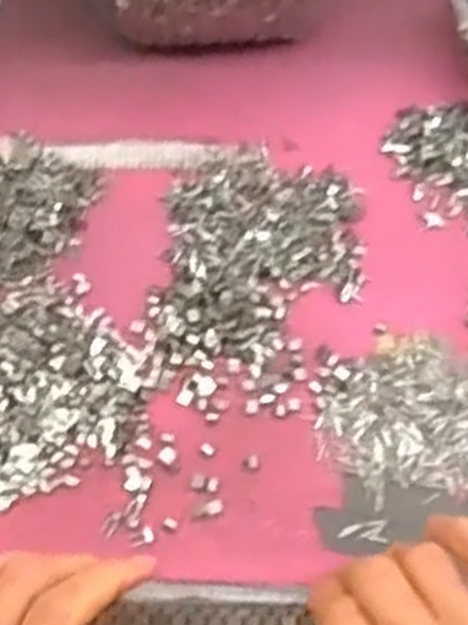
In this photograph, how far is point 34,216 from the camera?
1.533 feet

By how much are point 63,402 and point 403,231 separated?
0.608ft

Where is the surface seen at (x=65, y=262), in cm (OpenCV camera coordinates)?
(-8.0, -2.3, 46.1)

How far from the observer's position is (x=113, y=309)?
45.0 centimetres

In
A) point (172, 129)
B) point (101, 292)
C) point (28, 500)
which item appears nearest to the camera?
point (28, 500)

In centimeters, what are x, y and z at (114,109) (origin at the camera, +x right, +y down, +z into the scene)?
(-6.4, -10.8, 52.1)

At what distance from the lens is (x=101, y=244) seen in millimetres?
466

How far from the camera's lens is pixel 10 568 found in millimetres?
346

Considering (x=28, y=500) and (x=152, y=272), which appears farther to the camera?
(x=152, y=272)

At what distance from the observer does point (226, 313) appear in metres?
0.447

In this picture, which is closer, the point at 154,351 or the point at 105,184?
the point at 154,351

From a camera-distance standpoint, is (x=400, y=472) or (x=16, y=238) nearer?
(x=400, y=472)

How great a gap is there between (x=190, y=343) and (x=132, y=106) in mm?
155

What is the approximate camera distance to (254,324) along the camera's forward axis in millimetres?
446

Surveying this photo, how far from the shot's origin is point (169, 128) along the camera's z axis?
1.717 feet

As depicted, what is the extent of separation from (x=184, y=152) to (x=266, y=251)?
75 mm

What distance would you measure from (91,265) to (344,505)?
163mm

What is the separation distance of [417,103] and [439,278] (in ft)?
0.355

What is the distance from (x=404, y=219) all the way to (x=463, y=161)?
4.6cm

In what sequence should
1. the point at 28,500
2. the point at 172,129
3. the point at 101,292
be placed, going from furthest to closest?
1. the point at 172,129
2. the point at 101,292
3. the point at 28,500

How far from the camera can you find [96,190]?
0.479 meters

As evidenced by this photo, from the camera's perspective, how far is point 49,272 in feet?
1.501

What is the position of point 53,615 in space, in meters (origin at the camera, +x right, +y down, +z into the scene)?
(-0.062, 0.105, 0.329)
